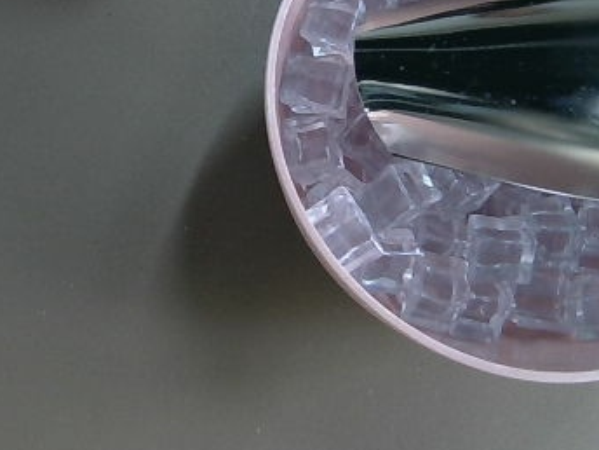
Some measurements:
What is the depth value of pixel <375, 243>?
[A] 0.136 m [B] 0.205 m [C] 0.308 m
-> [C]
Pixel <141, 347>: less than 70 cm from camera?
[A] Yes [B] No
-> [A]
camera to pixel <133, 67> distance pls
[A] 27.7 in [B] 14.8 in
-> [B]
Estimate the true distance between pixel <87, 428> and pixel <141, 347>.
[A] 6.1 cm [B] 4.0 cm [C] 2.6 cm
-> [B]
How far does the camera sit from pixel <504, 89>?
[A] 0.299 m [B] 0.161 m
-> [A]
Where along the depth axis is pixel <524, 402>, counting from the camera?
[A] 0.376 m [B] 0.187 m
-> [A]
